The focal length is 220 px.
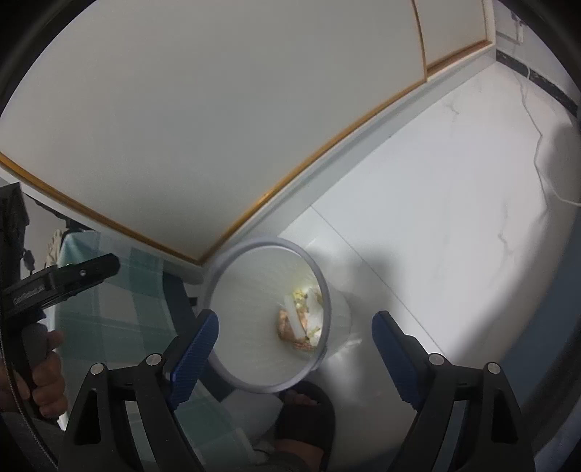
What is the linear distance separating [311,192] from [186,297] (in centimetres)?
36.8

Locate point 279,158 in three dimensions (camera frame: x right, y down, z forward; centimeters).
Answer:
(-2.9, -16.8, 38.6)

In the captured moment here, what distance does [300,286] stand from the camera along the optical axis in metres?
0.427

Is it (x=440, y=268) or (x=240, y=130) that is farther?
(x=440, y=268)

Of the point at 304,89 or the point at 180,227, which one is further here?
the point at 180,227

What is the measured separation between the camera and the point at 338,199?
0.490 m

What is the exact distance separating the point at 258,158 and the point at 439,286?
407mm

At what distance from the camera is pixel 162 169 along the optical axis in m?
0.270

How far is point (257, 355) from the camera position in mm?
337

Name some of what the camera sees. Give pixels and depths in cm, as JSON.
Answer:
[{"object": "bin", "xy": [254, 345], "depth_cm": 35.7}]

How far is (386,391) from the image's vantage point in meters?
0.340

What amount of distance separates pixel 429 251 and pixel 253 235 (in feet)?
1.254

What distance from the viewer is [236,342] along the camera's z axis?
12.99 inches

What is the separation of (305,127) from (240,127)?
122 mm

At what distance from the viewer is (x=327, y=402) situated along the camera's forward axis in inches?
14.26

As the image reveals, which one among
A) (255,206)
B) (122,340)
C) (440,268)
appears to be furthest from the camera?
(255,206)

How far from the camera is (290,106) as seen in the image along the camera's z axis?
0.304m

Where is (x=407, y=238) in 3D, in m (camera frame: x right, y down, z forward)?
(0.222, -0.024, 0.402)
